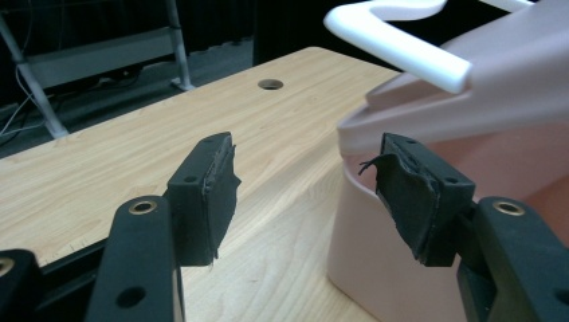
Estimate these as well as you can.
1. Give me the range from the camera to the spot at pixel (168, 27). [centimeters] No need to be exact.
about 161 cm
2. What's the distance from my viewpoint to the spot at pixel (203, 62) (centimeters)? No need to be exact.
about 219 cm
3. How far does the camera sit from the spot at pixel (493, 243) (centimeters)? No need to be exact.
about 6 cm
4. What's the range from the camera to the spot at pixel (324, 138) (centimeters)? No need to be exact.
about 43 cm
